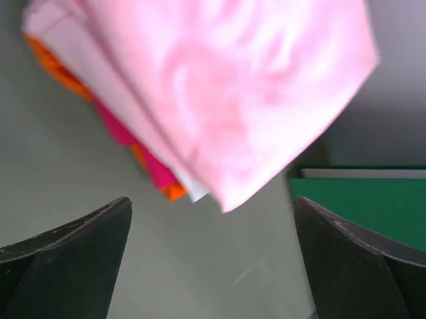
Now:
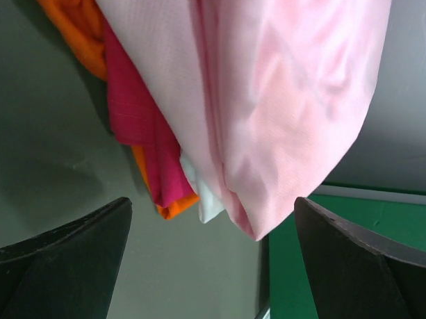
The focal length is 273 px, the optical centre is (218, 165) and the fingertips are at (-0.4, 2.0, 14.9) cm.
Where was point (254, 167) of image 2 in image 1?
[203, 153]
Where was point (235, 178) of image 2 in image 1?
[187, 162]
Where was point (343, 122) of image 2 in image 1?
[294, 103]
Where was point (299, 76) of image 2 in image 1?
[221, 75]
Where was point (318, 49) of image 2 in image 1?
[247, 48]
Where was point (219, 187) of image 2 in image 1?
[186, 171]
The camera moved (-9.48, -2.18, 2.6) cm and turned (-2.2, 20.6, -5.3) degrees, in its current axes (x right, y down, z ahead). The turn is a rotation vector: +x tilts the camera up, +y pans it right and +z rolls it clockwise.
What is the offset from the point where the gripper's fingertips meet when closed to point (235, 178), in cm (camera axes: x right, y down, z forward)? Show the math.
In image 1: (187, 162)
Lens distortion: small
Corrected for the turn = (187, 162) rotated by (2.2, -20.6, 5.3) degrees = (79, 142)
Shift in x = 79 - 235 = -156 px
Pixels from centre = 79 - 218 = -139 px
Depth = (focal length * move right - pixels from centre * move ahead) / shift = (273 * (-9.48) - (-139) * 2.6) / (-156) = (-2588.04 - (-361.4)) / (-156) = -2226.64 / (-156) = 14.3 cm
Right of the camera = (x - centre x) * depth / focal length = (235 - 218) * 14.3 / 273 = 0.9 cm
Down from the camera = (y - centre y) * depth / focal length = (178 - 165) * 14.3 / 273 = 0.7 cm
From the fingertips = (right, down, depth) - fingertips = (0.9, 0.7, 14.3) - (-0.4, 2.0, 14.9) = (1.3, -1.3, -0.6) cm
Between the fingers? maybe
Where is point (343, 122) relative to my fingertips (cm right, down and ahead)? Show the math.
In image 1: (294, 103)
Lens distortion: small
Corrected for the turn = (294, 103) rotated by (2.2, -20.6, 5.3) degrees = (200, 97)
Shift in x = 200 - 343 = -143 px
Pixels from centre = 200 - 218 = -18 px
Depth = (focal length * move right - pixels from centre * move ahead) / shift = (273 * (-9.48) - (-18) * 2.6) / (-143) = (-2588.04 - (-46.8)) / (-143) = -2541.24 / (-143) = 17.8 cm
Right of the camera = (x - centre x) * depth / focal length = (343 - 218) * 17.8 / 273 = 8.2 cm
Down from the camera = (y - centre y) * depth / focal length = (122 - 165) * 17.8 / 273 = -2.8 cm
From the fingertips = (right, down, depth) - fingertips = (8.2, -2.8, 17.8) - (-0.4, 2.0, 14.9) = (8.6, -4.8, 2.9) cm
Between the fingers? no
